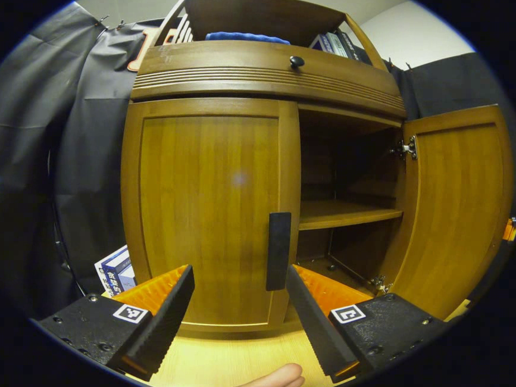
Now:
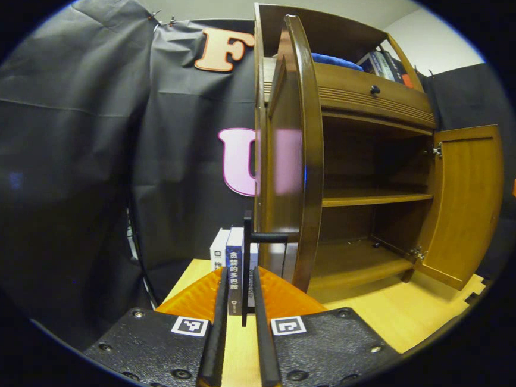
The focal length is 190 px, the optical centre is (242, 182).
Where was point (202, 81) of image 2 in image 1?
[130, 83]
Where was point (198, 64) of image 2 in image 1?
[131, 65]
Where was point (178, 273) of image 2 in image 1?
hidden
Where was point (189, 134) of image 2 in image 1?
[108, 141]
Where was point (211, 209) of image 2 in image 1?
hidden
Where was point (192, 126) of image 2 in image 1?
[112, 133]
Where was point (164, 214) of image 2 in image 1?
[85, 222]
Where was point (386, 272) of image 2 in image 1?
hidden
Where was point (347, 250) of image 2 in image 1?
hidden
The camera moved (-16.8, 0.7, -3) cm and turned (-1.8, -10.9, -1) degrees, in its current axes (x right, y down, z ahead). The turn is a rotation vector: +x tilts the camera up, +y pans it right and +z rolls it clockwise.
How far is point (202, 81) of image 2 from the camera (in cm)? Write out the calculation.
In image 1: (130, 83)
Lens distortion: too large to triangulate
Estimated depth ≈ 64.8 cm
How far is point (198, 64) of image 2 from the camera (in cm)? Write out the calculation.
In image 1: (131, 65)
Lens distortion: too large to triangulate
Estimated depth ≈ 63.4 cm
